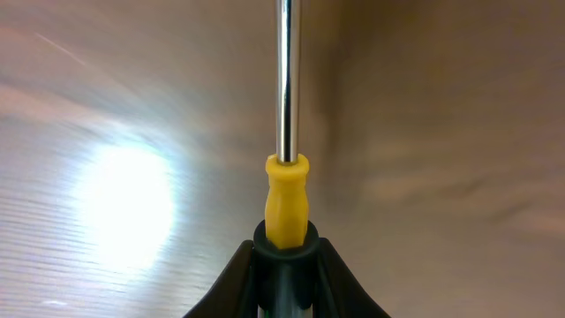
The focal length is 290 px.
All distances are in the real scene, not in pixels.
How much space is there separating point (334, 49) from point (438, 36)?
0.053 meters

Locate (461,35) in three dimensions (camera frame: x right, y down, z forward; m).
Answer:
(0.091, -0.061, 0.142)

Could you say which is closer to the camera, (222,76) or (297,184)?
(297,184)

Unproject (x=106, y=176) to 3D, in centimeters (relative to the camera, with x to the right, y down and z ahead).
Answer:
(-9.4, 1.0, 15.4)

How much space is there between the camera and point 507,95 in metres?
0.156

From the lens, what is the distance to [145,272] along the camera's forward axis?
7.00 inches

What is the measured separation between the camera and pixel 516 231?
190mm

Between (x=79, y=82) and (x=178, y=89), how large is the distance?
4.6 cm

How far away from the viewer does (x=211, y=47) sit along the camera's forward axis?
0.442 feet

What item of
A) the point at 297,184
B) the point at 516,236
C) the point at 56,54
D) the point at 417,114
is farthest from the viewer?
the point at 516,236

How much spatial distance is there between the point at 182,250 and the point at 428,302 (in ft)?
0.585

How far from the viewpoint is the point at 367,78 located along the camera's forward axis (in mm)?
146

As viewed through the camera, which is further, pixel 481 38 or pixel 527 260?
pixel 527 260

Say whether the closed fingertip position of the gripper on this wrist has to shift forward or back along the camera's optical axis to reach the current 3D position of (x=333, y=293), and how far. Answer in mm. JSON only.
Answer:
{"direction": "back", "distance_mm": 35}

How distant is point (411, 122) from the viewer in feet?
0.514

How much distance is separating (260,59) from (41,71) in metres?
0.103

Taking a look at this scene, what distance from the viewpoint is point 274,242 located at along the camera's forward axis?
0.082m

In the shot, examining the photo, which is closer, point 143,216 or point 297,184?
point 297,184

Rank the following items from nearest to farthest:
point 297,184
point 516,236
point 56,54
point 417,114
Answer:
point 297,184
point 56,54
point 417,114
point 516,236

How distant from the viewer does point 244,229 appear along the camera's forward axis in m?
0.172

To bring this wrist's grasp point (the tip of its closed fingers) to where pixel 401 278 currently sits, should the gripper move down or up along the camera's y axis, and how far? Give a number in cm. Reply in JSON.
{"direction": "down", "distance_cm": 4.9}

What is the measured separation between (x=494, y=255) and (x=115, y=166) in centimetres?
24.9

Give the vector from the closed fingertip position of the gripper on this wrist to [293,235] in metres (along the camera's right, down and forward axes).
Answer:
(0.004, -0.013, -0.014)

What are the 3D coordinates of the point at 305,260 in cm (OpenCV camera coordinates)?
(0.7, 2.9, 8.0)

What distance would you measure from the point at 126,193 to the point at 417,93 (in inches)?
6.58

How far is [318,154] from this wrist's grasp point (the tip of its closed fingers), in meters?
0.077

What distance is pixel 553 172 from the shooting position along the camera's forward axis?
17.6cm
